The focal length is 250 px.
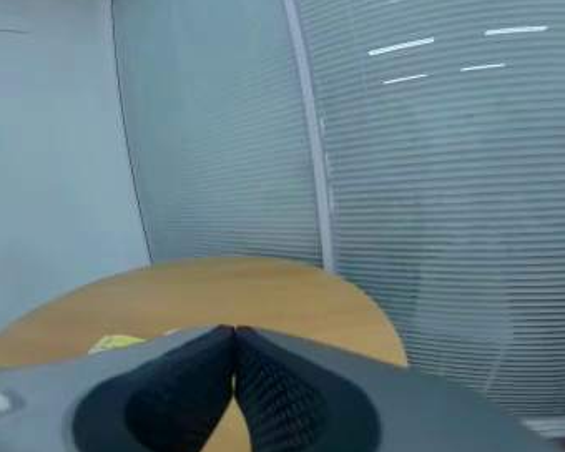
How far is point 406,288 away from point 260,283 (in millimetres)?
456

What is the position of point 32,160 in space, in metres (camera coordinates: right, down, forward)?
(-1.340, -0.340, 0.922)

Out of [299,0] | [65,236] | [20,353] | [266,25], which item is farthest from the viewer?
[65,236]

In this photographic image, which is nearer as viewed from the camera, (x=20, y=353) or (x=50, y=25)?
(x=20, y=353)

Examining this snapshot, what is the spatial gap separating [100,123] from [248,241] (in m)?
1.257

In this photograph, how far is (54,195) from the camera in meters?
1.038

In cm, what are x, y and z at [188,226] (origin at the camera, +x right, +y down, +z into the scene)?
(-45.0, 0.8, 115.3)

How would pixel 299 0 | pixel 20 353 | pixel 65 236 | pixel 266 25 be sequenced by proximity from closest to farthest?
1. pixel 20 353
2. pixel 299 0
3. pixel 266 25
4. pixel 65 236

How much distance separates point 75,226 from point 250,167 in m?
1.112

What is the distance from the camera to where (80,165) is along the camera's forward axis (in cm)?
116.3

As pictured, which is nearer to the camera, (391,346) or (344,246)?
(391,346)

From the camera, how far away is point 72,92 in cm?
107.5

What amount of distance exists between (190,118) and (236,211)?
0.461 meters

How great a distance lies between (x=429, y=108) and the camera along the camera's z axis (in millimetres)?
607

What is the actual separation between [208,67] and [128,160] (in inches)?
30.68

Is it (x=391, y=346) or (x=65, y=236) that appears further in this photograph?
(x=65, y=236)

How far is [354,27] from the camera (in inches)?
24.18

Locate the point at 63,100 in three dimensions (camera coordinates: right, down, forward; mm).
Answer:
(-1284, -748, 1039)

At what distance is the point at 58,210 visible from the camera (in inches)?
41.90

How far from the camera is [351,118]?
2.321ft

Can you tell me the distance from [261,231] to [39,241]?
47.90 inches

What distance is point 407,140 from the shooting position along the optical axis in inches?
25.88

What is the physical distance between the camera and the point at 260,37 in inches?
29.27
